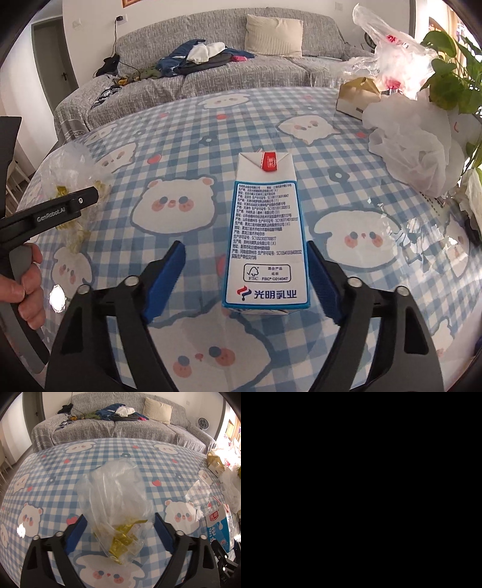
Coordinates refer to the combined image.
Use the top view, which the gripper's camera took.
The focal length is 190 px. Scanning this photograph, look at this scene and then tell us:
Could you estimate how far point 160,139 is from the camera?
0.284 metres

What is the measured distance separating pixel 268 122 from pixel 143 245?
0.851 feet

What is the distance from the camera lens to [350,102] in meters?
0.296

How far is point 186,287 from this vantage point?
0.138m

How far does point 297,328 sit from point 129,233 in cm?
18.6

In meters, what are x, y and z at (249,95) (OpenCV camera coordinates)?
(0.010, -0.232, 0.382)

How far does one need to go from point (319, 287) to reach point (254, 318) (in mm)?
65

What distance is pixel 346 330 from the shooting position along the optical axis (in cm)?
4.4

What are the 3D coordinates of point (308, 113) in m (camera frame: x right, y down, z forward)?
(0.120, -0.157, 0.315)

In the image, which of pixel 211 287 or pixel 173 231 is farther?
pixel 173 231

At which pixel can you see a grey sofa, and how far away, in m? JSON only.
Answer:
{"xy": [211, 76], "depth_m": 0.757}

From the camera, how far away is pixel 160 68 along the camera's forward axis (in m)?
0.838

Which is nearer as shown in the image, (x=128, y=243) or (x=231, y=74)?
(x=128, y=243)

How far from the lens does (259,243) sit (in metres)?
0.093

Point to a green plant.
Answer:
[452,70]

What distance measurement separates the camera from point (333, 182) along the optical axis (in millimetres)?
203

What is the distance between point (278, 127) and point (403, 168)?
0.208 m

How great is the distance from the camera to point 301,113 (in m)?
0.315

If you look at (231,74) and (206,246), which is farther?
(231,74)
